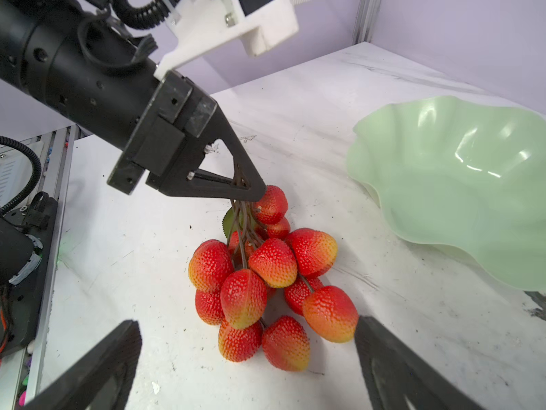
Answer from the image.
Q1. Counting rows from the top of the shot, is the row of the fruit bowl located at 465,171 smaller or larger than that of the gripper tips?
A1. The row number is smaller for the fruit bowl located at 465,171.

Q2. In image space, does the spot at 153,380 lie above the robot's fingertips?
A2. No.

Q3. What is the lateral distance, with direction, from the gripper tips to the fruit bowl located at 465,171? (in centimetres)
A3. Measured sideways from the fingers, the position of the fruit bowl located at 465,171 is 27.8 centimetres right.

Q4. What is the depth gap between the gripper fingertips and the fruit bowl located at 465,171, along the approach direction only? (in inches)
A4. The fruit bowl located at 465,171 lies ahead of the gripper tips, along the gripper axis, by 8.0 inches.

